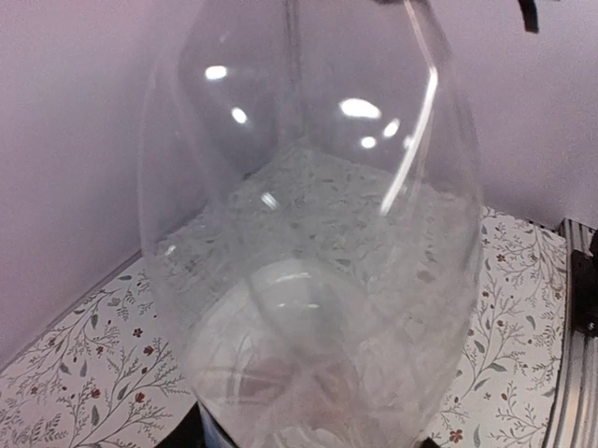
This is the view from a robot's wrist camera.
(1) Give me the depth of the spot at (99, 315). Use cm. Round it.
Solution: 45 cm
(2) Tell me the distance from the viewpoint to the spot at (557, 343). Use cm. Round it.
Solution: 34 cm
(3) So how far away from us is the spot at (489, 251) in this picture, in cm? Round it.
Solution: 50 cm
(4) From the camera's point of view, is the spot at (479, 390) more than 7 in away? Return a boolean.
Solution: true
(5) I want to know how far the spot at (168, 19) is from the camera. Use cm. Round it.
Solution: 45 cm
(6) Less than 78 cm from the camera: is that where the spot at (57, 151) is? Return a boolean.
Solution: true
